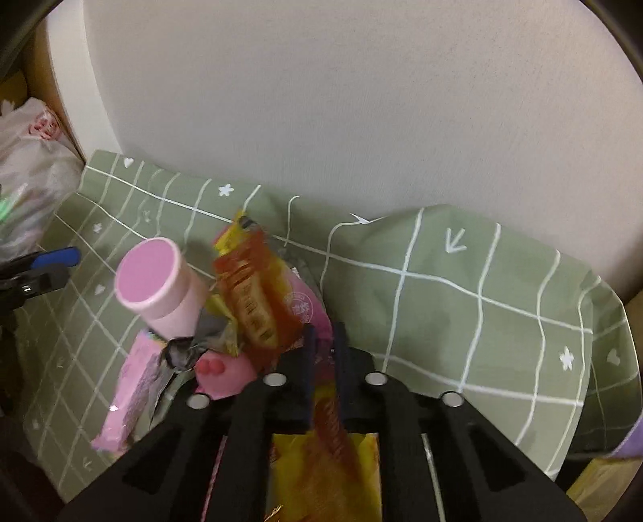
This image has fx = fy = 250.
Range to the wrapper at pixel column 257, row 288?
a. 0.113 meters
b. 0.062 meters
a. 0.113 meters
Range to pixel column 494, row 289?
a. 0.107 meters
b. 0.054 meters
a. 0.107 meters
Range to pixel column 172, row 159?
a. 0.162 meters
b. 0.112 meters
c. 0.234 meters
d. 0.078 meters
c. 0.234 meters
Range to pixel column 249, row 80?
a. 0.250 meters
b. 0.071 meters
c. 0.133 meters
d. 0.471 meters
c. 0.133 meters
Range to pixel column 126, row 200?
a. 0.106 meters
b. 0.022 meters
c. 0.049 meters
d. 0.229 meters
d. 0.229 meters
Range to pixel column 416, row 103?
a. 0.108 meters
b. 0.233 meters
a. 0.108 meters
